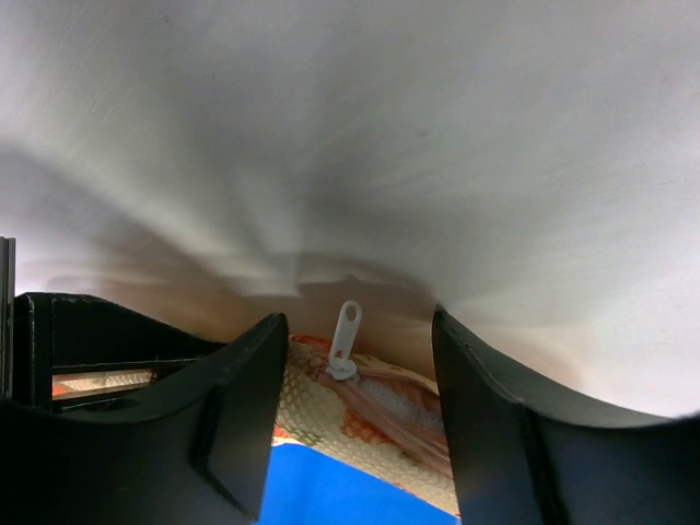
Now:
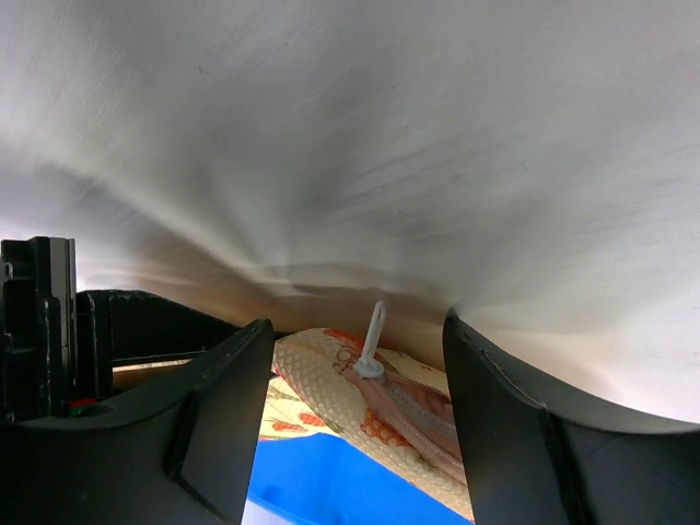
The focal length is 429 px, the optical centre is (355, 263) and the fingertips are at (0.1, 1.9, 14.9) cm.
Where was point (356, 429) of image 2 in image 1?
[335, 433]
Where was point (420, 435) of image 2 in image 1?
[402, 430]
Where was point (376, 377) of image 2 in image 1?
[350, 378]
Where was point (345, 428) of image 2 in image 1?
[322, 435]
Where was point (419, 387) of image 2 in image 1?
[403, 381]
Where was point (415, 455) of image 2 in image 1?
[398, 451]
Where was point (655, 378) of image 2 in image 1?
[626, 371]
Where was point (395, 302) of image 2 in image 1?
[382, 299]
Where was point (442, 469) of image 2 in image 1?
[427, 463]
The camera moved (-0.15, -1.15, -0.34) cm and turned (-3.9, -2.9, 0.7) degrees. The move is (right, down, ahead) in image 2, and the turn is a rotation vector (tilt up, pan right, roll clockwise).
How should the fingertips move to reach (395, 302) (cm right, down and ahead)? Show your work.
Same point in image 1: (382, 299)
Lens distortion: small
Without the rotation = (382, 299) rotated by (3.9, 2.9, -0.7) degrees = (404, 269)
Disparity in y = 269 − 302 = -33 px
Pixels from centre = 269 − 263 = 6 px
Depth = (focal length × move down − pixels from centre × move ahead) / disparity = (429 × (-1.15) − 6 × (-0.34)) / (-33) = (-493.35 − (-2.04)) / (-33) = -491.31 / (-33) = 14.9 cm
Right of the camera = (x − centre x) × depth / focal length = (395 − 355) × 14.9 / 429 = 1.4 cm
Down from the camera = (y − centre y) × depth / focal length = (302 − 263) × 14.9 / 429 = 1.4 cm
From the fingertips = (right, down, depth) − fingertips = (1.4, 1.4, 14.9) − (0.1, 1.9, 14.9) = (1.3, -0.5, 0.0) cm
Would the fingertips close on that exact spot? yes
